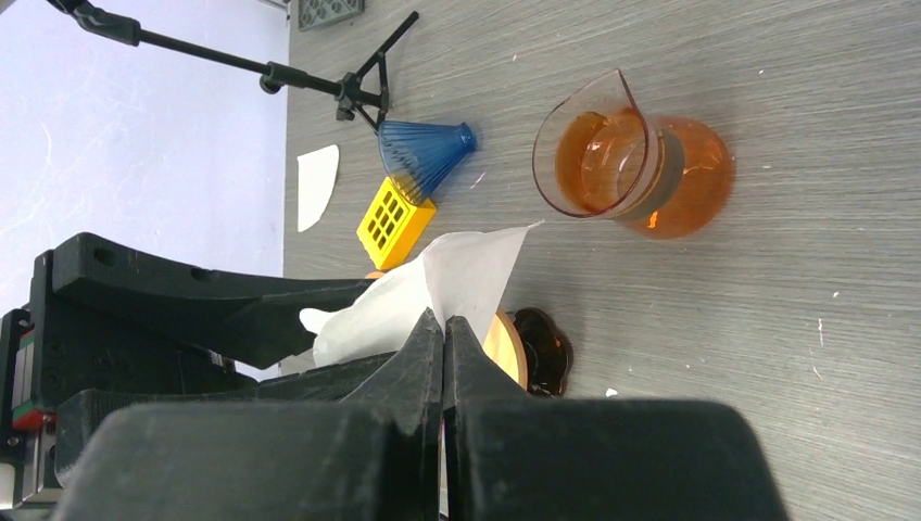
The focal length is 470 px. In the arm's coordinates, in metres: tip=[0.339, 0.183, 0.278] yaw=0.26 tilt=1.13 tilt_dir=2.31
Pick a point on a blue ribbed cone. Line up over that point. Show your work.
Blue ribbed cone: at (424, 149)
Going straight down, the gripper lands at: (706, 304)
Gap right in the picture ~ -0.240 m
Gap up in the picture ~ 0.153 m
Picture right, in the arm's axes = (cos(yaw), sin(yaw)) = (cos(0.26), sin(0.26)) = (0.966, 0.257)
Picture up, in the arm's axes = (-sin(yaw), cos(yaw)) = (-0.257, 0.966)
Move = gap right * picture right + gap up * picture up = -0.240 * (0.966, 0.257) + 0.153 * (-0.257, 0.966) = (-0.271, 0.086) m
New position = tip + move = (0.339, 0.183) + (-0.271, 0.086) = (0.068, 0.269) m
Length of the move = sqrt((-0.271)**2 + 0.086**2) = 0.284 m
Lined up to begin with (within 0.02 m)? 0.284 >= 0.02, so no
